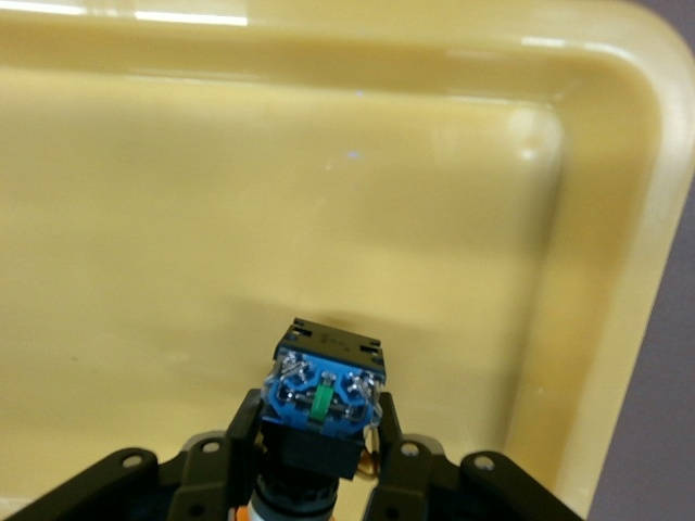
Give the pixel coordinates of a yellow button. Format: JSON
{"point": null}
If you stretched a string from the tray floor seen at [325, 163] straight to the spot at [23, 195], how long would it be? [m] No need to be exact. Format: JSON
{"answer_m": 0.12}
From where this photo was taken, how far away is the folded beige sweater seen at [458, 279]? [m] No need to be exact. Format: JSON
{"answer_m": null}
Depth order question: does the spot at [85, 262] come after the spot at [231, 469] going away from the camera? Format: JSON
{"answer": true}
Estimate the distance from the camera to the spot at [507, 91]. [m] No need to be exact. Format: JSON
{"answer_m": 0.14}
